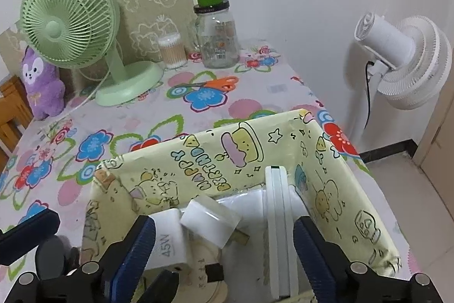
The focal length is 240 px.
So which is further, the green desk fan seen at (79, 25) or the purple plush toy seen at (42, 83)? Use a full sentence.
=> For the green desk fan seen at (79, 25) versus the purple plush toy seen at (42, 83), the deeper object is the purple plush toy.
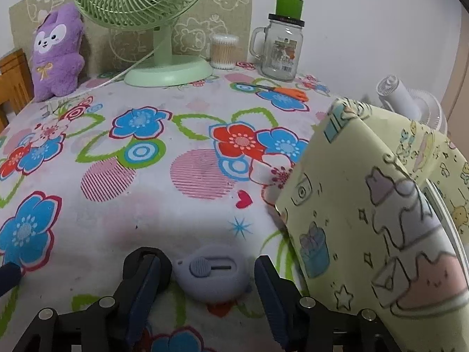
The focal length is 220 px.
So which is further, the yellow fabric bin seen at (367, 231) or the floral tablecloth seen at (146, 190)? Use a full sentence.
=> For the yellow fabric bin seen at (367, 231) versus the floral tablecloth seen at (146, 190), the deeper object is the floral tablecloth.
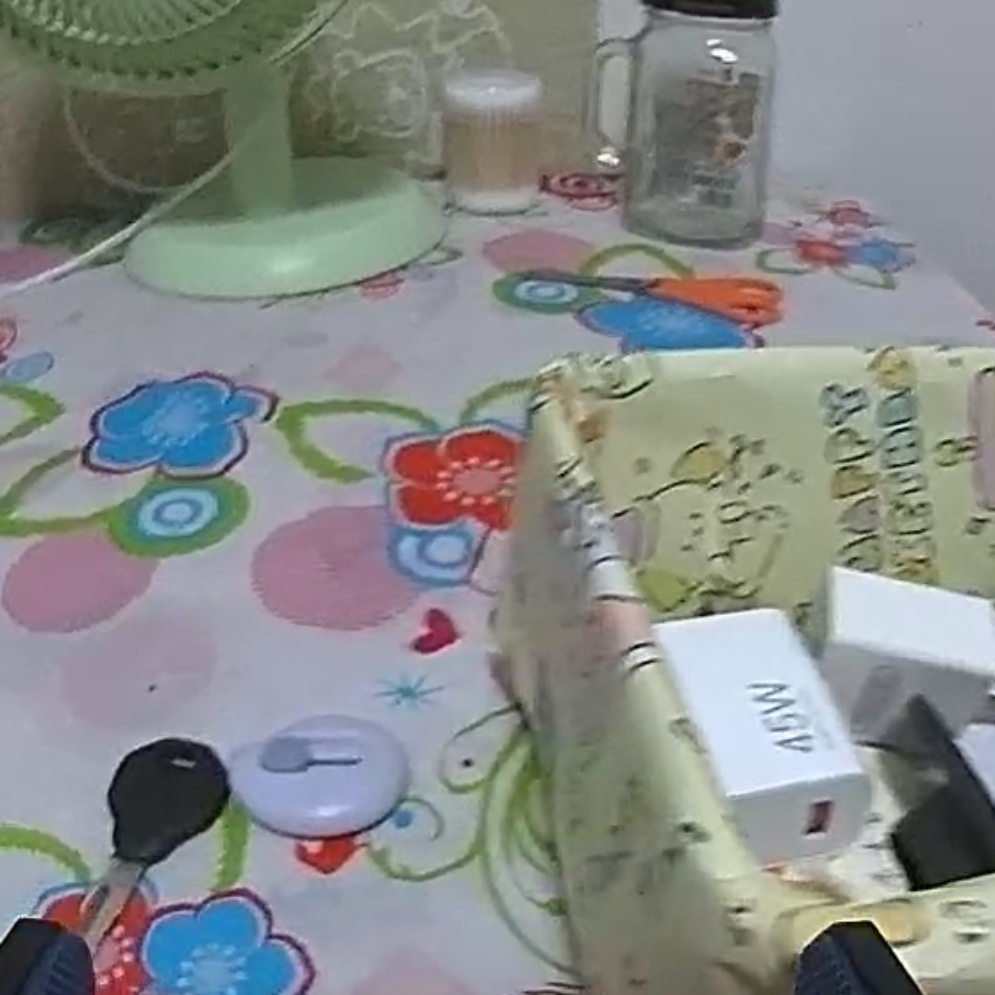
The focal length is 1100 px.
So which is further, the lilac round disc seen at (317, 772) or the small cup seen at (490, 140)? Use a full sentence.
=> For the lilac round disc seen at (317, 772) versus the small cup seen at (490, 140), the deeper object is the small cup.
